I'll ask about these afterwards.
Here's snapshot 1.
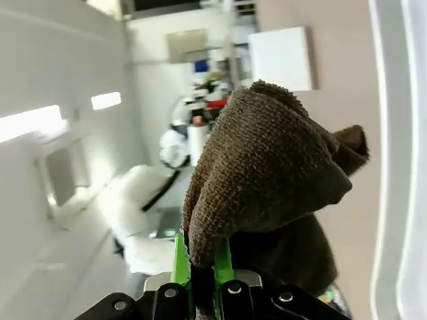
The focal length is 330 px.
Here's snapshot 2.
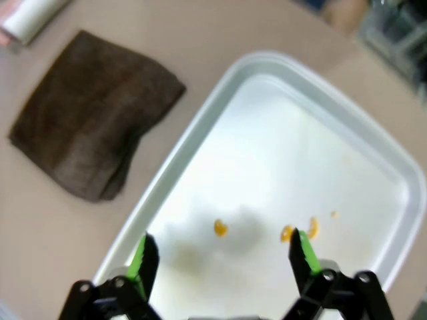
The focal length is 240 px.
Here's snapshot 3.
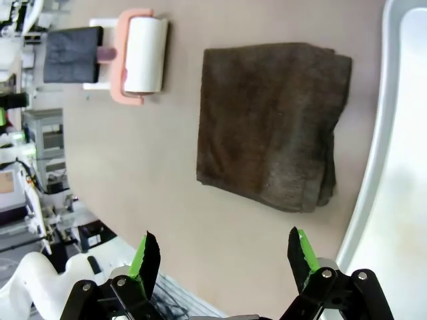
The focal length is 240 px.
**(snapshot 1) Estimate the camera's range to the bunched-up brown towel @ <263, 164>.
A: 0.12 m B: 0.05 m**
A

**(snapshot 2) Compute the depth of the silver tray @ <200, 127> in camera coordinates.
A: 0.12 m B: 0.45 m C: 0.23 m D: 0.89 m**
C

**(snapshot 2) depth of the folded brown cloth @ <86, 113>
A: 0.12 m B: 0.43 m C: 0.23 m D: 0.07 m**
C

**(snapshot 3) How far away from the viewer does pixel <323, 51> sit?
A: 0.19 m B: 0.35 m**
A

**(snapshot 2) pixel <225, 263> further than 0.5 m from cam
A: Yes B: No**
B

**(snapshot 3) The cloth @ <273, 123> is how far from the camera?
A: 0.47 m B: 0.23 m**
B

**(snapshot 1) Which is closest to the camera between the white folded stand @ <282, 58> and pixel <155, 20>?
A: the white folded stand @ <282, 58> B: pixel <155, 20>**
A

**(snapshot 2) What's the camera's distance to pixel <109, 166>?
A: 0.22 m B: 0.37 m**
A

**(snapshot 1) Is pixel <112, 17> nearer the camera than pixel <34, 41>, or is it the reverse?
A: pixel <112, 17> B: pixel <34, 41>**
B

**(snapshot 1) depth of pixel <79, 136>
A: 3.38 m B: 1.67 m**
A

